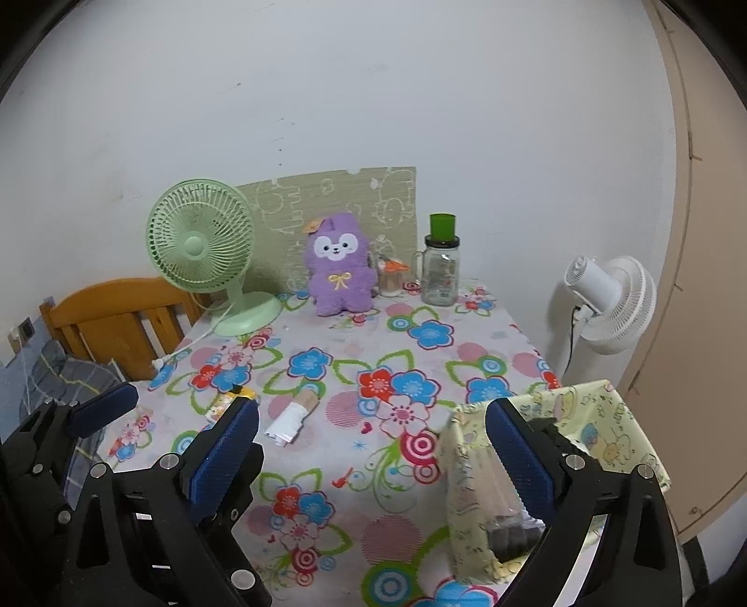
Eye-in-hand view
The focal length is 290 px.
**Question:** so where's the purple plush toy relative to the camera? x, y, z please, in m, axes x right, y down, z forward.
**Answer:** (-0.060, -0.073, 0.568)

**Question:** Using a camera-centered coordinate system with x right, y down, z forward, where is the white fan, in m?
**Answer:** (0.623, -0.073, 0.553)

